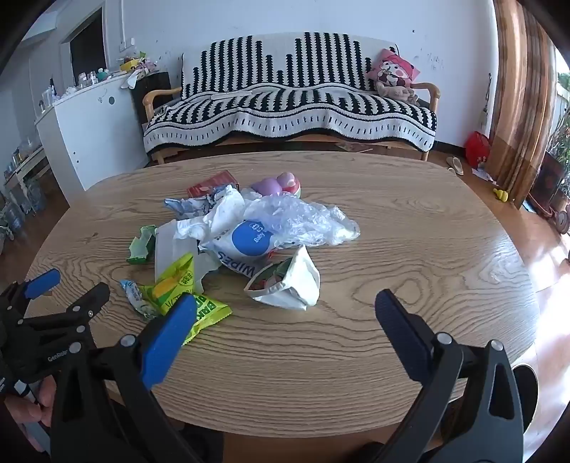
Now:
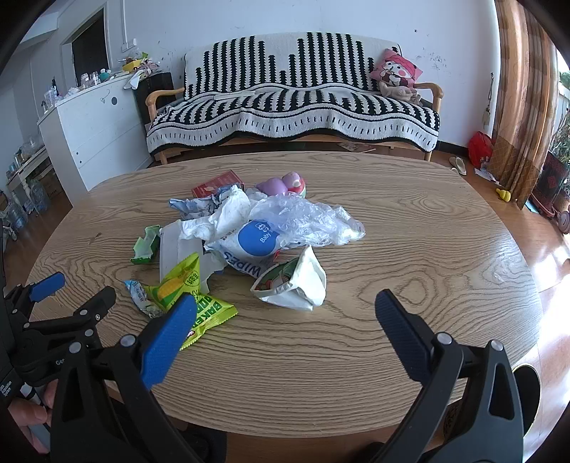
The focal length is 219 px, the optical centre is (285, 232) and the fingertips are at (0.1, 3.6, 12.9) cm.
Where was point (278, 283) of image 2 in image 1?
[271, 283]
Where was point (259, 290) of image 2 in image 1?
[253, 290]
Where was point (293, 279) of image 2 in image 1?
[285, 279]
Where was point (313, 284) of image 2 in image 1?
[306, 284]
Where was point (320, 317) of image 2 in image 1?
[313, 317]
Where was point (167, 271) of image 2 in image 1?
[162, 271]
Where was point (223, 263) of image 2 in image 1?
[217, 263]
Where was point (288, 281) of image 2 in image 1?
[280, 280]
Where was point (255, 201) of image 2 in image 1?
[250, 200]
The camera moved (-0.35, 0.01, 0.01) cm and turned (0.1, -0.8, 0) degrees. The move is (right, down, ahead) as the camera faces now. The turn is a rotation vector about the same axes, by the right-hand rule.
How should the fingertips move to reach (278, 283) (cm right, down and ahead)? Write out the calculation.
Match in image 1: (271, 283)
Lens distortion: small
Without the rotation = (271, 283) rotated by (-0.1, 0.8, 0) degrees = (274, 283)
Parallax in x = 274 - 278 = -4 px, too small to triangulate
Depth ≈ 19.2 cm
Right of the camera ≈ -0.7 cm
Down from the camera ≈ 4.6 cm
Offset = (right, down, depth) - fingertips = (-0.7, 4.6, 19.2) - (0.1, 3.6, 12.9) = (-0.8, 1.0, 6.3) cm
Between the fingers? no
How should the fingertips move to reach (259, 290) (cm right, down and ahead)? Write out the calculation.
Match in image 1: (253, 290)
Lens distortion: small
Without the rotation = (253, 290) rotated by (-0.1, 0.8, 0) degrees = (256, 290)
Parallax in x = 256 - 259 = -3 px, too small to triangulate
Depth ≈ 19.8 cm
Right of the camera ≈ -2.5 cm
Down from the camera ≈ 5.4 cm
Offset = (right, down, depth) - fingertips = (-2.5, 5.4, 19.8) - (0.1, 3.6, 12.9) = (-2.6, 1.8, 6.9) cm
Between the fingers? no
